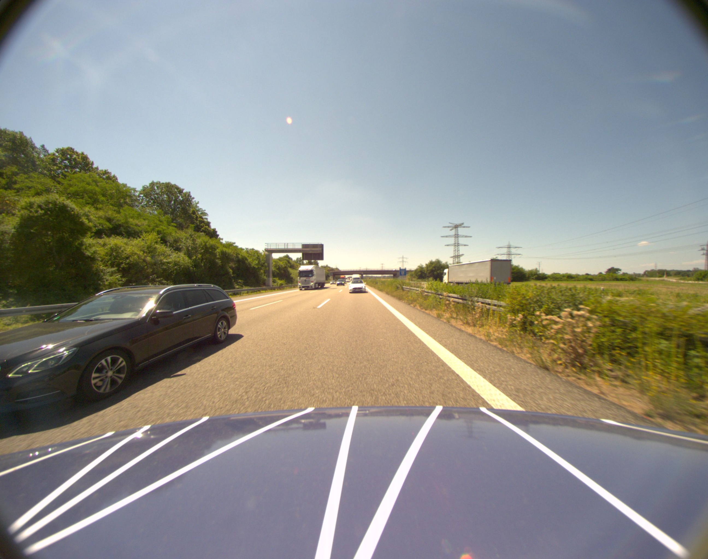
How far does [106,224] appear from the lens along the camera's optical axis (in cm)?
2306

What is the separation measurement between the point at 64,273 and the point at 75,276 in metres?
2.15

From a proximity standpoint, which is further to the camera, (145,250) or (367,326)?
(145,250)

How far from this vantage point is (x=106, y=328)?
13.6ft

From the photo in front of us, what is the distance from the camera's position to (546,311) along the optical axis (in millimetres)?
5274

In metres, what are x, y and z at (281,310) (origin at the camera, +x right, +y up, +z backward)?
(-4.13, -1.56, -13.95)

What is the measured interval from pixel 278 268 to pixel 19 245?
44893mm

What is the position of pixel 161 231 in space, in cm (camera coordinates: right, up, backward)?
(-2233, 585, -2865)

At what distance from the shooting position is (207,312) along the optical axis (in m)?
5.78

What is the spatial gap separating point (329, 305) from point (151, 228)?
24.4 metres

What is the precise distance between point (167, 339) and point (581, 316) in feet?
25.1

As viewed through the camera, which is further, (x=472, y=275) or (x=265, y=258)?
(x=265, y=258)

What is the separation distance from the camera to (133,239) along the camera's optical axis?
86.1ft

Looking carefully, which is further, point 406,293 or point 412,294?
point 406,293

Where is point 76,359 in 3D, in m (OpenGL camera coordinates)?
(-3.53, -0.97, -3.15)

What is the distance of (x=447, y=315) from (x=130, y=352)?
8789 mm

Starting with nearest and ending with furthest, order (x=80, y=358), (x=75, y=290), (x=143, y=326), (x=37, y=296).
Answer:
(x=80, y=358), (x=143, y=326), (x=37, y=296), (x=75, y=290)

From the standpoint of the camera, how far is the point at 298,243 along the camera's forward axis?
146ft

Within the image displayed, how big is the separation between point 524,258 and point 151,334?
3283cm

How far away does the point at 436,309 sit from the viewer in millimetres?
11095

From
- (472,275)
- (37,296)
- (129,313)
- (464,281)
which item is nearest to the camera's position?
(129,313)

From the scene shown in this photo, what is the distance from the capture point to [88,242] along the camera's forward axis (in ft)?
56.5

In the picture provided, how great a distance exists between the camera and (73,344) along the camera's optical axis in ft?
11.3
